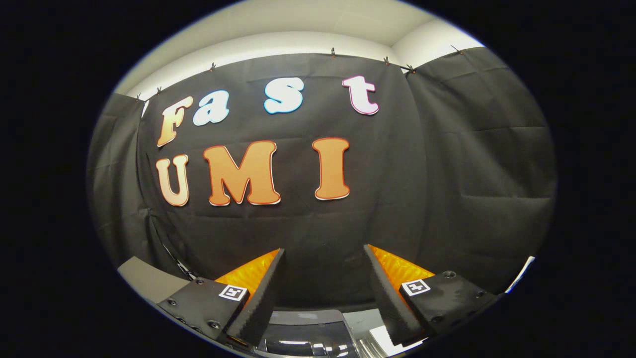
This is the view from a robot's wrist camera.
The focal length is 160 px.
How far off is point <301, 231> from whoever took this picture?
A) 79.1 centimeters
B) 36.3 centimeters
A) 79.1 centimeters
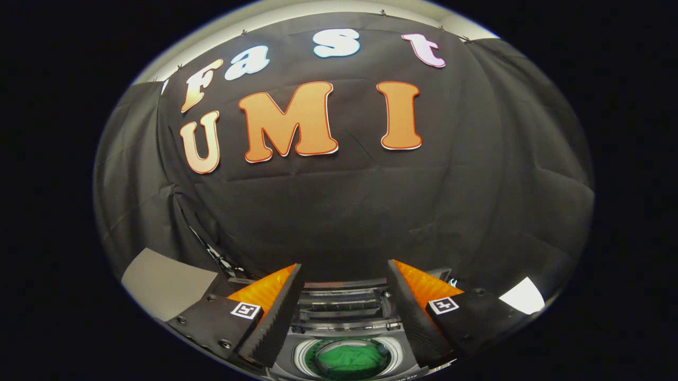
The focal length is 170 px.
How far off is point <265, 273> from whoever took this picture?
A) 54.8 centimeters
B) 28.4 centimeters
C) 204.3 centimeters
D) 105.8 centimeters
D) 105.8 centimeters
